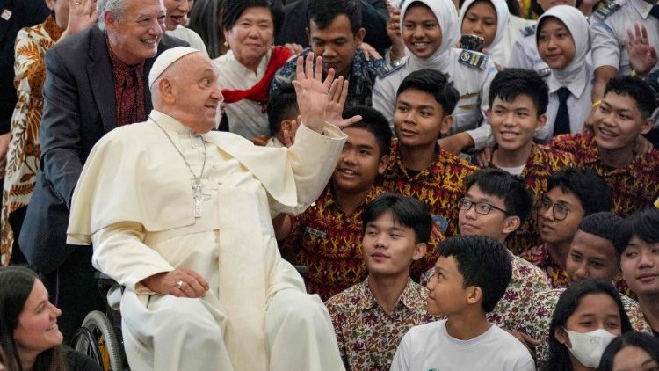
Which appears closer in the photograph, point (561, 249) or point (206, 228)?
point (206, 228)

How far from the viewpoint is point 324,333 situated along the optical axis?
504 cm

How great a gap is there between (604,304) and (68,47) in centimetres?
256

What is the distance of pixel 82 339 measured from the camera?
5676mm

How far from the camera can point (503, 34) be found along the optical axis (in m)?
8.09

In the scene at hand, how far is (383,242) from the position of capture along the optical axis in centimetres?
583

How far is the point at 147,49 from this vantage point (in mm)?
5828

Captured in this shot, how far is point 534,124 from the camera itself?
267 inches

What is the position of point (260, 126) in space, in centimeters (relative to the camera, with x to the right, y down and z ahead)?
(-36, -31, 702)

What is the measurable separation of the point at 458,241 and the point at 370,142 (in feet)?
3.07

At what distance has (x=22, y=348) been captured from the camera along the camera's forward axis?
4.83 metres

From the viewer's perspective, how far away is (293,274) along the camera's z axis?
5320 millimetres

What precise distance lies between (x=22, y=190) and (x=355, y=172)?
5.58 feet

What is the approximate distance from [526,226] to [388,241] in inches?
40.8

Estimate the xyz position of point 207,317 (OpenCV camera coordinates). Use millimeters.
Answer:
(-447, 485, 4926)

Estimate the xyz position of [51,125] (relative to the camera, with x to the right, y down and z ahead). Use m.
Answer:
(-1.19, -0.26, 5.77)

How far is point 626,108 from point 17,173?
309 cm

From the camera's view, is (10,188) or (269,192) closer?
(269,192)

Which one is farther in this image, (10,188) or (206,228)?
(10,188)

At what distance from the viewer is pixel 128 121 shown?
5.91 m

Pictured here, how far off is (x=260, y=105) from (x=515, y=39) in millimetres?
1956
